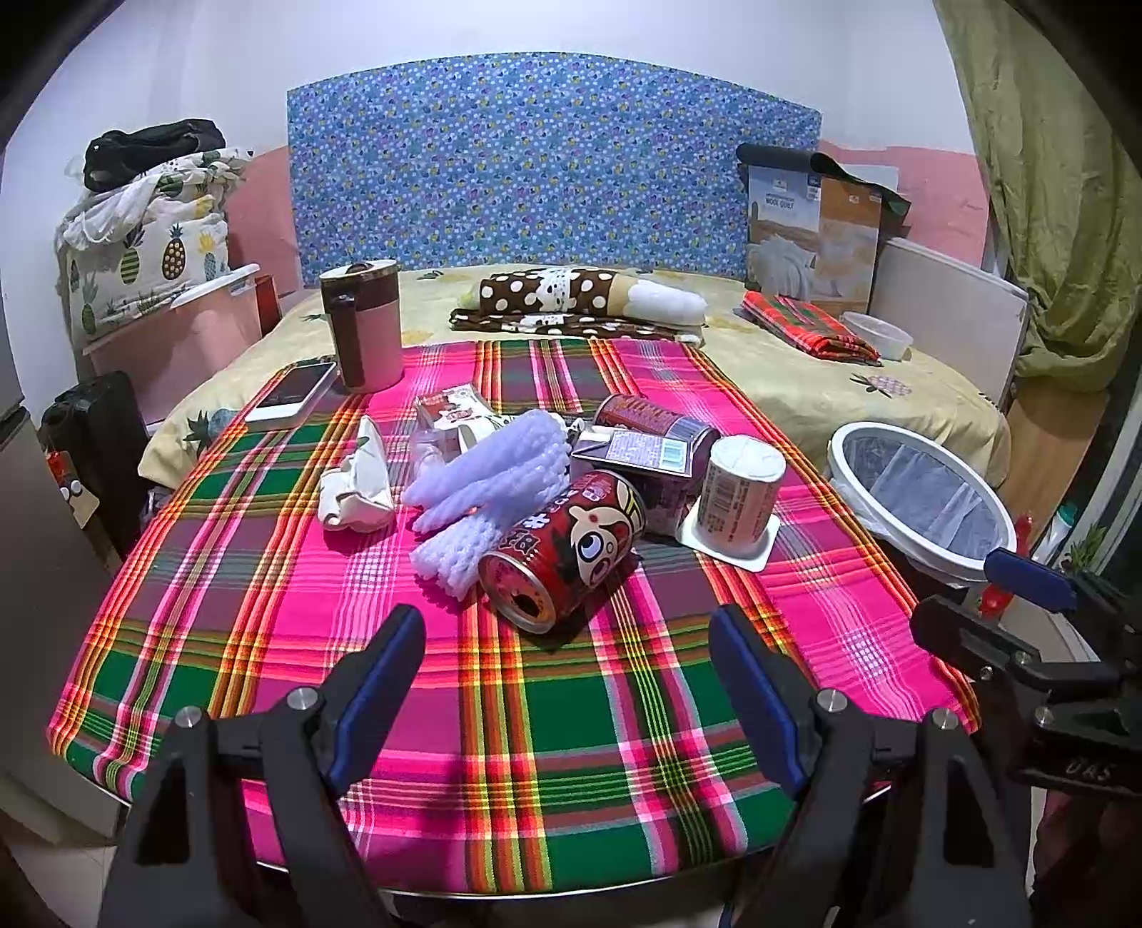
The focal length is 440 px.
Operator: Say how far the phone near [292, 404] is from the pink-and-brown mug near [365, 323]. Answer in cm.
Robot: Just about 11 centimeters.
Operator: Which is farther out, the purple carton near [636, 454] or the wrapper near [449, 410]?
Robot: Farther: the wrapper
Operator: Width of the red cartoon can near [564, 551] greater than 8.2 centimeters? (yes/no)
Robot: No
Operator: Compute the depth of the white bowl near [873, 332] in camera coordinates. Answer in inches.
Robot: The white bowl near [873, 332] sits about 37 inches away.
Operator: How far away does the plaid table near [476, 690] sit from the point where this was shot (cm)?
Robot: I'd say 18 centimeters.
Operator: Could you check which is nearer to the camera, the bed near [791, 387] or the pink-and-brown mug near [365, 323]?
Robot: The pink-and-brown mug is closest.
